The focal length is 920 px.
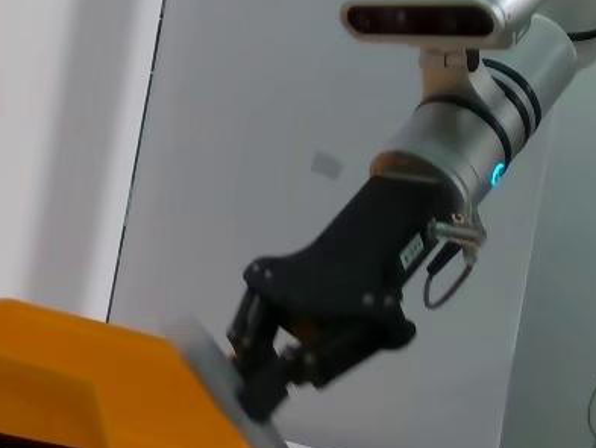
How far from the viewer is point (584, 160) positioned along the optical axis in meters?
2.171

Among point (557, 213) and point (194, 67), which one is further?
point (557, 213)

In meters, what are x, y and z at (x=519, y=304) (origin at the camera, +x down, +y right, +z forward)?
(0.073, 0.200, 0.840)

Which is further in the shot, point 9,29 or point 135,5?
point 135,5

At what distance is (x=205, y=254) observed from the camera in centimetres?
90.6

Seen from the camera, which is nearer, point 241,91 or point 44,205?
point 44,205

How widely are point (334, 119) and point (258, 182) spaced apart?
0.316ft

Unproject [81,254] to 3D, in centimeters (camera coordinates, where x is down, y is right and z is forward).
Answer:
(2.8, -20.1, 86.1)

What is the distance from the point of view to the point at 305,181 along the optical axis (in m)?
0.884

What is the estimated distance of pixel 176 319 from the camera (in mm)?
908

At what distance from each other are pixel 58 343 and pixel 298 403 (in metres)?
0.336

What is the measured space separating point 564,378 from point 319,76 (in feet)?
4.894

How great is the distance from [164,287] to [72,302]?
95 mm

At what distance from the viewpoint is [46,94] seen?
2.523ft

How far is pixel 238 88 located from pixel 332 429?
0.338 m

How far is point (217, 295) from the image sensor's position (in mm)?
902

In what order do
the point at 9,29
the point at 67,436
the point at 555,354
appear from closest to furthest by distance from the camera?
the point at 67,436 < the point at 9,29 < the point at 555,354

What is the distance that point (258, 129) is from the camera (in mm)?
896

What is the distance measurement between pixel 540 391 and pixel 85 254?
1550 millimetres

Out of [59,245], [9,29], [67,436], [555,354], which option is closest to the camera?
[67,436]

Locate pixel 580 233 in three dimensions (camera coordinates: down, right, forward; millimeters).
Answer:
(21, 657, 2162)

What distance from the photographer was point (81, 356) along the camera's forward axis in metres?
0.592

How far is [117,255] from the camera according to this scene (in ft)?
3.034
